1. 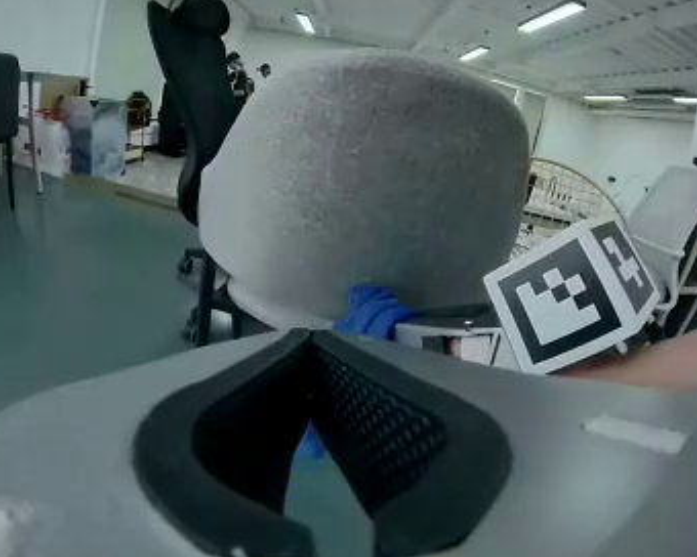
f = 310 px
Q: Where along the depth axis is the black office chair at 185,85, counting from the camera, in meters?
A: Around 0.65 meters.
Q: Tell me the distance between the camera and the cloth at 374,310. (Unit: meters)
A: Around 0.28 meters.
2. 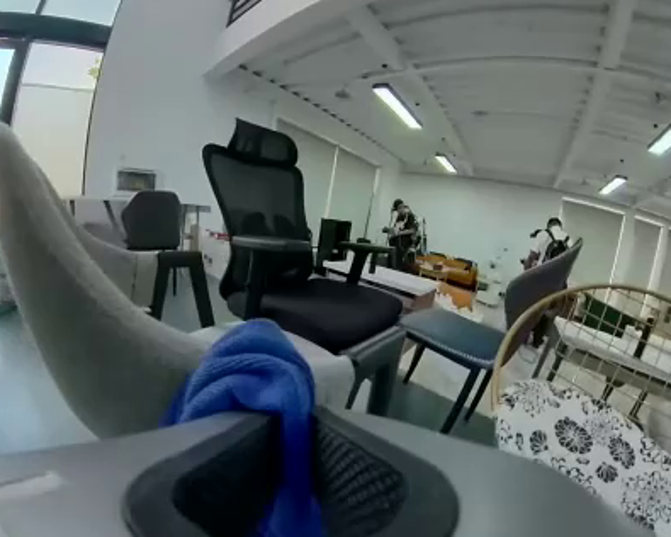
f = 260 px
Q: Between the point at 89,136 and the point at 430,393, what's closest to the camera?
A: The point at 430,393.
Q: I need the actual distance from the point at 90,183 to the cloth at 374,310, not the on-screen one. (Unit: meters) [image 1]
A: Around 2.50 meters.
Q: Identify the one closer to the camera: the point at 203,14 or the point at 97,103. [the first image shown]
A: The point at 203,14.
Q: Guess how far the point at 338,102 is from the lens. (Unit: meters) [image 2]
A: Around 3.64 meters.
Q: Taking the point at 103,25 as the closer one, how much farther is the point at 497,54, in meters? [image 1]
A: Around 2.28 meters.
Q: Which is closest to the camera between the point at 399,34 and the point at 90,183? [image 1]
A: The point at 90,183.
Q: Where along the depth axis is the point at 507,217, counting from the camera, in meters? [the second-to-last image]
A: Around 0.30 meters.
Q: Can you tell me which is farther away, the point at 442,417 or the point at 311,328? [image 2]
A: The point at 442,417.
